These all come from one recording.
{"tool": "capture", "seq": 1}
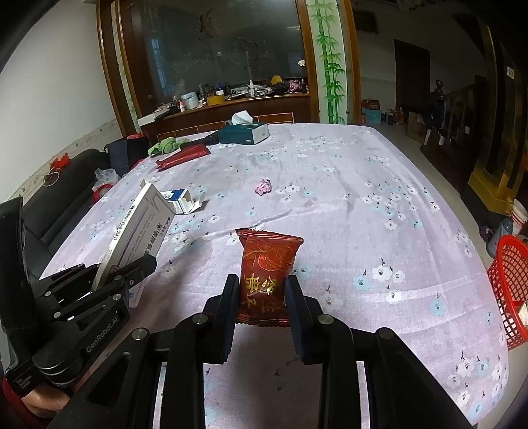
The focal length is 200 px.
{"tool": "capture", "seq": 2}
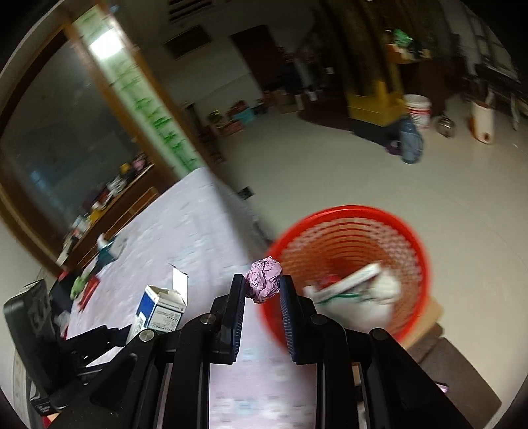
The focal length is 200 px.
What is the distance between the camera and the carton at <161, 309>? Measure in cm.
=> Roughly 15.1 centimetres.
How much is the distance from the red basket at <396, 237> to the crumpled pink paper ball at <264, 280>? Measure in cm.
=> Roughly 19.4 centimetres.
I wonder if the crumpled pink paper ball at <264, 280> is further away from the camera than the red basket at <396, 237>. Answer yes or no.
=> No.
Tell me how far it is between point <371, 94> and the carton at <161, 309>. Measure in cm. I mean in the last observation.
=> Roughly 191.5 centimetres.
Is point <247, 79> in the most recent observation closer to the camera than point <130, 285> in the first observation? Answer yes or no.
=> No.
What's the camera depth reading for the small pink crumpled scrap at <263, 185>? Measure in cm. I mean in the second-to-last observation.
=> Roughly 34.5 centimetres.
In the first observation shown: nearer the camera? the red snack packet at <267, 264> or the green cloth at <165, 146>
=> The red snack packet.
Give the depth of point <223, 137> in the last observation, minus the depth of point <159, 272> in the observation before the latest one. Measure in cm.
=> 354.8 centimetres.
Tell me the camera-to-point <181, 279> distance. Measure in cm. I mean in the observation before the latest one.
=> Roughly 23.5 centimetres.
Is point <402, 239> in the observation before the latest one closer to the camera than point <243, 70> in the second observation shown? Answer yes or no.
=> Yes.
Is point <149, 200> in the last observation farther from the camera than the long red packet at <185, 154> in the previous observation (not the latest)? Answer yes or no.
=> Yes.
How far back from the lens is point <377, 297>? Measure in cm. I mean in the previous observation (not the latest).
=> Roughly 17.7 centimetres.
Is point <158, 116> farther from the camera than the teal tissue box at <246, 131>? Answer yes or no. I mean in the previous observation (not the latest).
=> Yes.
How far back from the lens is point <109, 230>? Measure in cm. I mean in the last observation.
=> Roughly 106.2 centimetres.
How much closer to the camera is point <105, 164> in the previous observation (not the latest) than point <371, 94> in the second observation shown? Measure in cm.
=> 17.7 centimetres.
